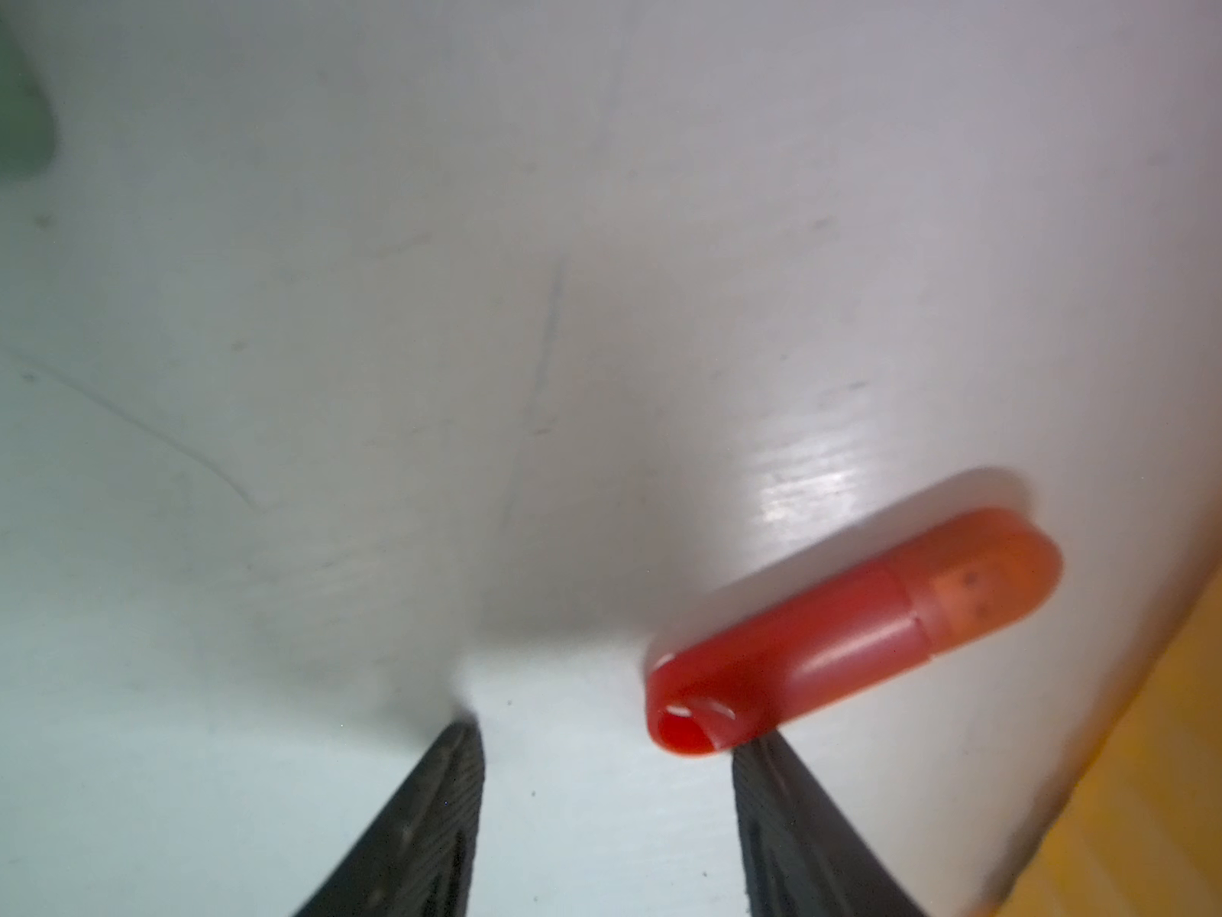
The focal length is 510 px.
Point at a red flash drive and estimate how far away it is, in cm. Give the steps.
Location: (856, 626)
Opposite edges: (649, 730), (1048, 538)
Span in the image = sqrt((1048 - 649)^2 + (730 - 538)^2) = 443 px
Physical span ≈ 6.5 cm
Depth = focal length * physical span / span in the image = 510 * 6.5 / 443 = 7.5 cm
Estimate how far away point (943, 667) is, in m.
0.09
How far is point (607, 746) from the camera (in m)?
0.10
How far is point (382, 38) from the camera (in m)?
0.05
